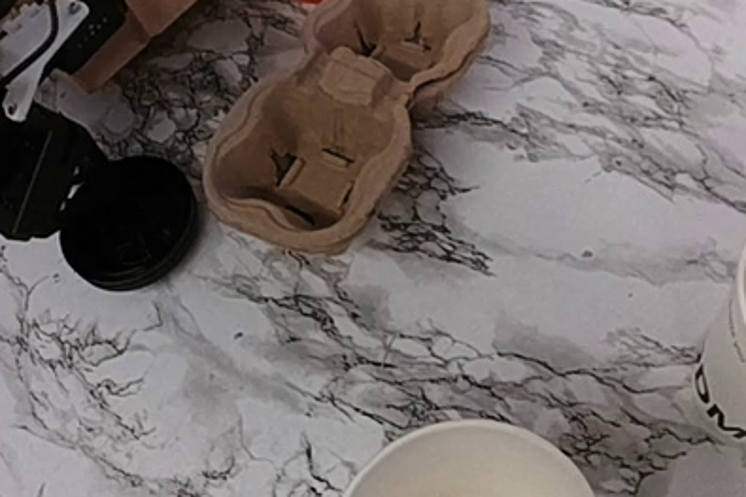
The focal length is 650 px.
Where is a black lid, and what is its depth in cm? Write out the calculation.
Pixel: (131, 220)
Edge pixels: (78, 273), (180, 171)
Size in the image = √((180 − 78)² + (273 − 171)²) = 144 px
Physical size ≈ 8.9 cm
Distance = focal length × physical size / size in the image = 650 × 8.9 / 144 = 40.2 cm
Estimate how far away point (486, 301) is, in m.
0.346
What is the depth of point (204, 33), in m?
0.498
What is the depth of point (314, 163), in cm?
38.9
